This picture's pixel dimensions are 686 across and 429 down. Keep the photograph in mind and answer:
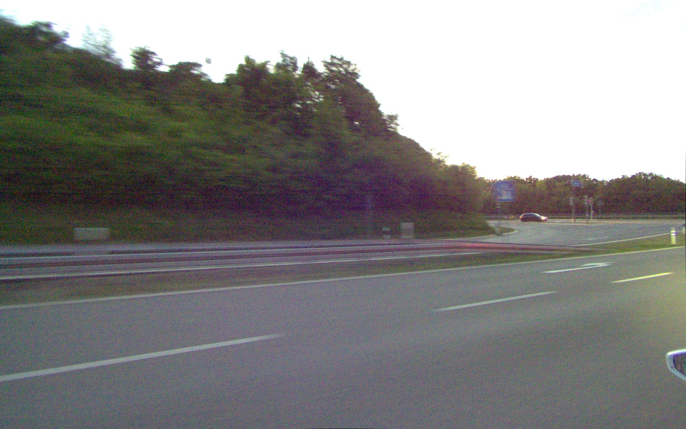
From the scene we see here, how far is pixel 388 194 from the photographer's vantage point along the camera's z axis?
94.2 ft

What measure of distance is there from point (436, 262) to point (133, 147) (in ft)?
59.4

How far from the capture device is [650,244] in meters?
22.0

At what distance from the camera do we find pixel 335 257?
397 inches

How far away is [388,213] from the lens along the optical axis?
28.5m

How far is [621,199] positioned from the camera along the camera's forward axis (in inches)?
2770

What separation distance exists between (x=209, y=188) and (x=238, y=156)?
12.8 feet

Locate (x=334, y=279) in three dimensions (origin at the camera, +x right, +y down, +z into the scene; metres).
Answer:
(-0.31, 1.63, 9.58)

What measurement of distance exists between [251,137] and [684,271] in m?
24.9

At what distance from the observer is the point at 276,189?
77.3 ft

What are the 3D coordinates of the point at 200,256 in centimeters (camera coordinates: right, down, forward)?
(-343, 91, 835)

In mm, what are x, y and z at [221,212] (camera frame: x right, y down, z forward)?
(-7729, -246, 21863)

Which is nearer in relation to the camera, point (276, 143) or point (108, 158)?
point (108, 158)

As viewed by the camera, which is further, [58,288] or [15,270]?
[58,288]

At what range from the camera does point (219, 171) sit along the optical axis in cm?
2225

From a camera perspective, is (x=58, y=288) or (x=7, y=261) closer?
(x=7, y=261)

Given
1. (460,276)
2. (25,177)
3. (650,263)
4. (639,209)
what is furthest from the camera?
(639,209)

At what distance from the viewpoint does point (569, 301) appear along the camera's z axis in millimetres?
6796

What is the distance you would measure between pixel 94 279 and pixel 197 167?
14251mm

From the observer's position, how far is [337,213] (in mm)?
26055

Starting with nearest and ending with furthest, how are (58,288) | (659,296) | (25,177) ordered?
(659,296), (58,288), (25,177)

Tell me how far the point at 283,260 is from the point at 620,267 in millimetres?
11293

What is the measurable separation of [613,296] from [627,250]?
14373mm
